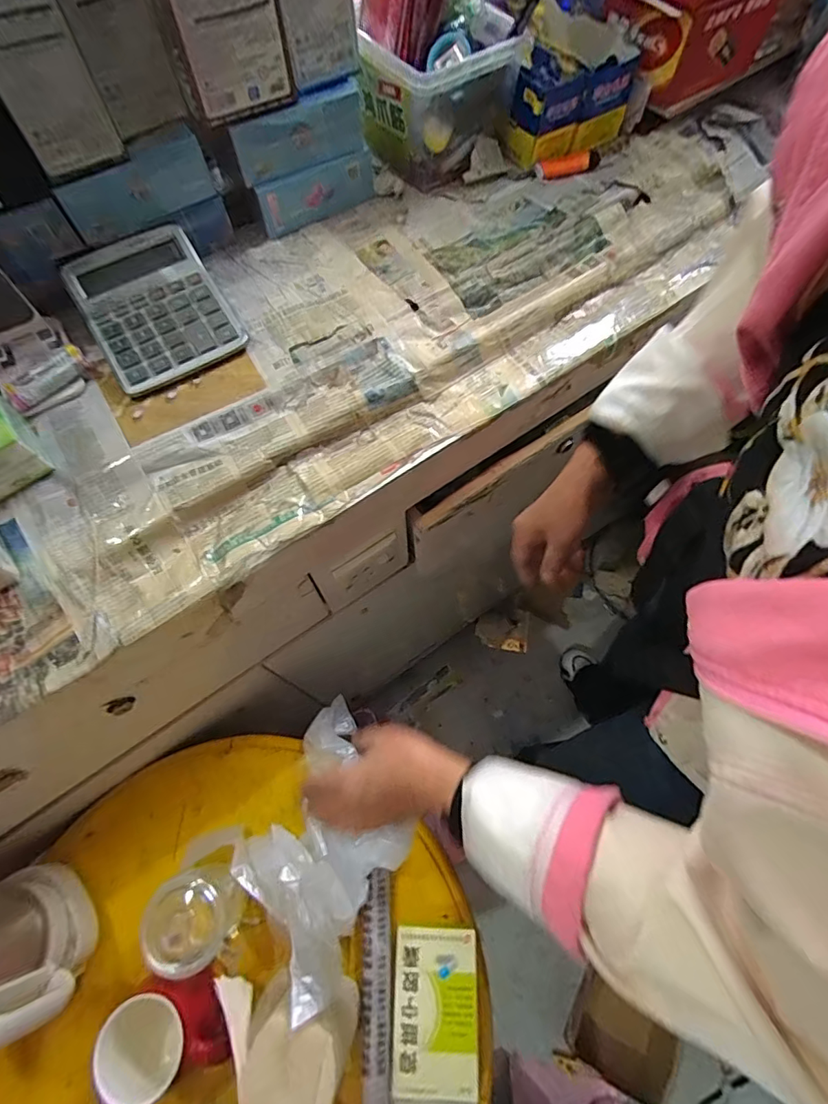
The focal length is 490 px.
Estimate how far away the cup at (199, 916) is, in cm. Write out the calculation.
Endpoints: (192, 866), (192, 977)
Actual size ~ 12.1 cm
Apparent size = 977 - 866 = 111 px
Distance from the camera = focal length * actual size / apparent size = 490 * 12.1 / 111 = 53.4 cm
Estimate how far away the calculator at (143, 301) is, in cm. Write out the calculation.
Endpoints: (117, 241), (191, 377)
Actual size ~ 16.0 cm
Apparent size = sqrt((191 - 117)**2 + (377 - 241)**2) = 155 px
Distance from the camera = focal length * actual size / apparent size = 490 * 16.0 / 155 = 50.6 cm
